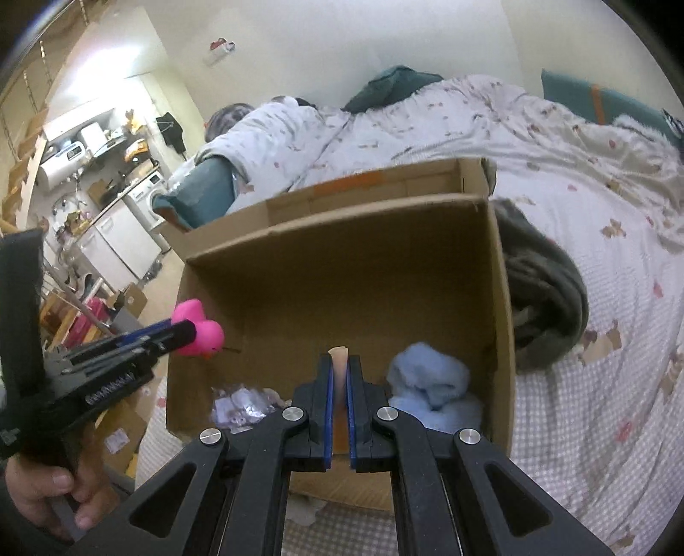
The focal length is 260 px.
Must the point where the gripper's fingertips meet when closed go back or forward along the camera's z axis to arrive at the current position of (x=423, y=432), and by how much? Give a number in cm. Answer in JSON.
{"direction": "back", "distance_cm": 6.3}

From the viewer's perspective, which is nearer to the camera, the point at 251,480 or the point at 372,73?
the point at 251,480

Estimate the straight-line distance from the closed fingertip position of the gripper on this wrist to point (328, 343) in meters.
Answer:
0.134

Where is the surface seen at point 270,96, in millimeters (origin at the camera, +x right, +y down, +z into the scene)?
(-421, -1221, 1220)

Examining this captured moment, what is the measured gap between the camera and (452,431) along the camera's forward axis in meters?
0.150

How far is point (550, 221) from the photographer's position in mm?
288

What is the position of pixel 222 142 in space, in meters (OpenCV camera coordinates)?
(-0.344, -0.451, 0.620)

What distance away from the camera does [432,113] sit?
0.814 meters

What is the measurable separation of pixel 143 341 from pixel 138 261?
2.724m

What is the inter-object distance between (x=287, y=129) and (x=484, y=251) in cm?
105.9

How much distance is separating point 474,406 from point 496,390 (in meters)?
0.030

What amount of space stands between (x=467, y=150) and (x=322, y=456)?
2.302 ft

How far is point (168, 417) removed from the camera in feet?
0.652

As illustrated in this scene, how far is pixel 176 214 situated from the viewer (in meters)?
0.486

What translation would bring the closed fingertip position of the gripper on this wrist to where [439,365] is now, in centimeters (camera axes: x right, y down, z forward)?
(6.8, 1.2, 4.0)

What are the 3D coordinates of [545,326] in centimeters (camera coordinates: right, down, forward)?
(18.9, 2.8, 18.7)

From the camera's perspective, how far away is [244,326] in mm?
316

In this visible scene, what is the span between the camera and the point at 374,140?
808 millimetres

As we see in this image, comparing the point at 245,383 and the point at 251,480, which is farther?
the point at 245,383

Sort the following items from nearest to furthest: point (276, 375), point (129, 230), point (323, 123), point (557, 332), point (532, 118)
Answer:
1. point (557, 332)
2. point (276, 375)
3. point (532, 118)
4. point (323, 123)
5. point (129, 230)

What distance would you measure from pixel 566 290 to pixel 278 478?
0.808 ft

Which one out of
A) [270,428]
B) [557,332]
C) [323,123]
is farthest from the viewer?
[323,123]

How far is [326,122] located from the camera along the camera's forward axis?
98.9 centimetres

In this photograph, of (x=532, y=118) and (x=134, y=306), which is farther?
(x=134, y=306)

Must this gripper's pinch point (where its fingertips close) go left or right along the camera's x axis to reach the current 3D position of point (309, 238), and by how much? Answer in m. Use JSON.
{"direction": "left", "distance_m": 0.025}

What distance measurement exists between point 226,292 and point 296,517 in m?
0.258

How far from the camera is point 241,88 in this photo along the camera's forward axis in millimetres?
1175
